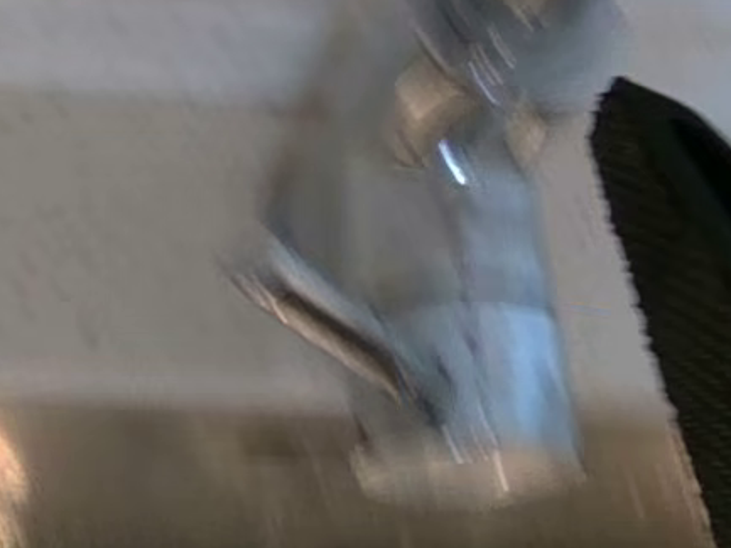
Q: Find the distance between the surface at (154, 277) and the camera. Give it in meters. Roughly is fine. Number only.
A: 0.33
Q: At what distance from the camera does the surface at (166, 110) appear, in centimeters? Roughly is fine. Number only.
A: 34
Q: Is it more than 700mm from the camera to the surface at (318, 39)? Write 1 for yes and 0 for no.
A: 0
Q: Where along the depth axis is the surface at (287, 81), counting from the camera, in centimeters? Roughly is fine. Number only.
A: 35
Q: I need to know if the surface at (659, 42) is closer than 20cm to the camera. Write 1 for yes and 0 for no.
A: 0
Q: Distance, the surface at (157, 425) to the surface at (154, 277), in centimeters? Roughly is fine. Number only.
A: 5
